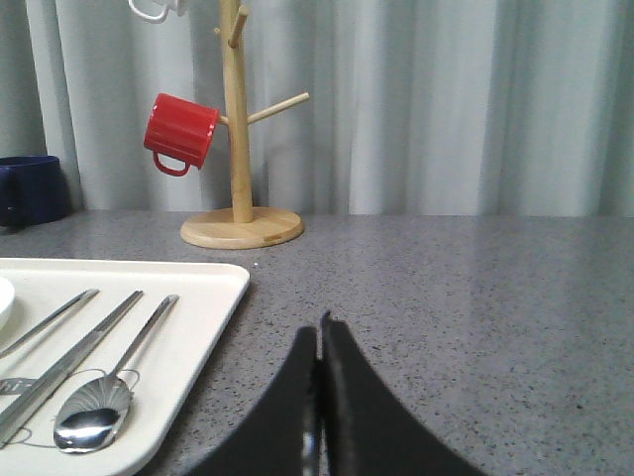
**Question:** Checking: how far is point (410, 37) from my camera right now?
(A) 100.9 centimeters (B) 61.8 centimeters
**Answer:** B

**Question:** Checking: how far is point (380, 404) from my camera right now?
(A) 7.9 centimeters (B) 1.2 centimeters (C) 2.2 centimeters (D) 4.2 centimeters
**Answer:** A

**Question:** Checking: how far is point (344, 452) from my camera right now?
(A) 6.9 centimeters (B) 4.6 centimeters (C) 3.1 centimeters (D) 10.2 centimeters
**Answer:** A

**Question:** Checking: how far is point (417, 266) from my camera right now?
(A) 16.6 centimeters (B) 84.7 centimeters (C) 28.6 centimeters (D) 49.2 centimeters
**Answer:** D

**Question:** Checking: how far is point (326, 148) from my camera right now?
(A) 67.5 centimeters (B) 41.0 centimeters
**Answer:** A

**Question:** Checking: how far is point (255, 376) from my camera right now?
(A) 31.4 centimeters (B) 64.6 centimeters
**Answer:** A

